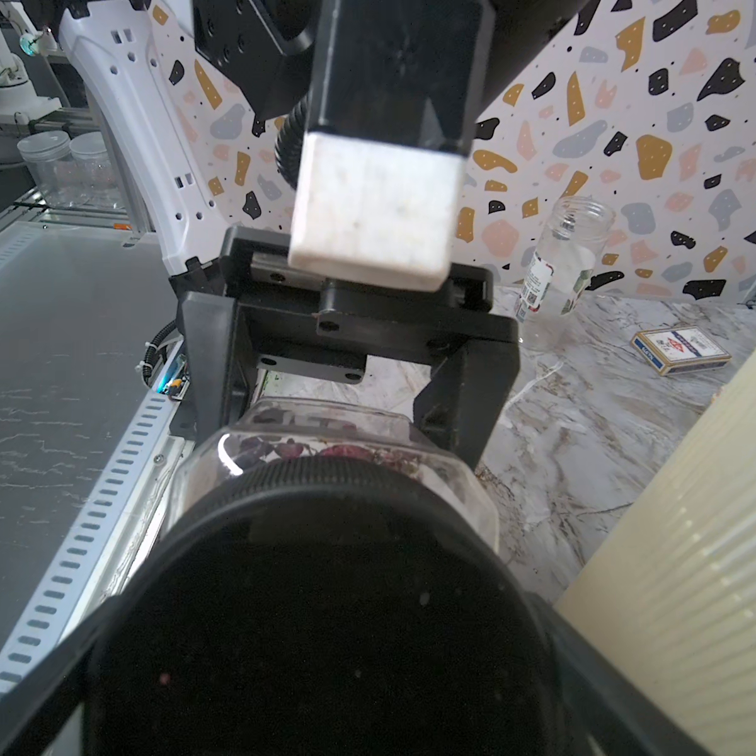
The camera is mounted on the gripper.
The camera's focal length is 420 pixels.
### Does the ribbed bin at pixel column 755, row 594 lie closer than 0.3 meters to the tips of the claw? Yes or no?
Yes

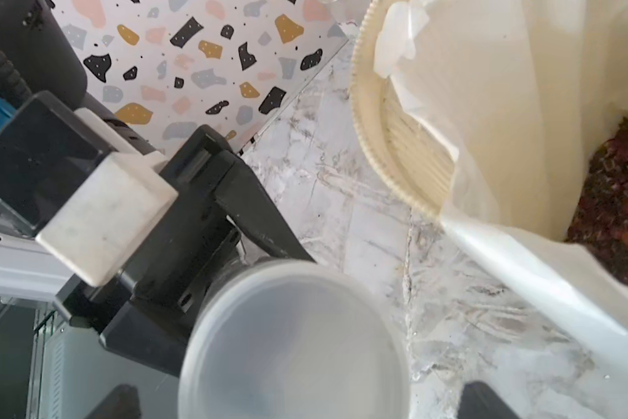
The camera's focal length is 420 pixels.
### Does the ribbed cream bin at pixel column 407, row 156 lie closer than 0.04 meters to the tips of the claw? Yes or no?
No

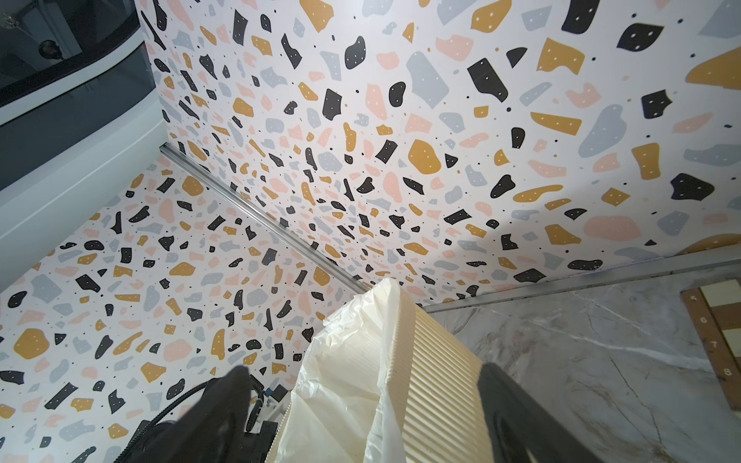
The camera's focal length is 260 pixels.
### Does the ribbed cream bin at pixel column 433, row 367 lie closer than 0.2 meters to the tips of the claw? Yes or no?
Yes

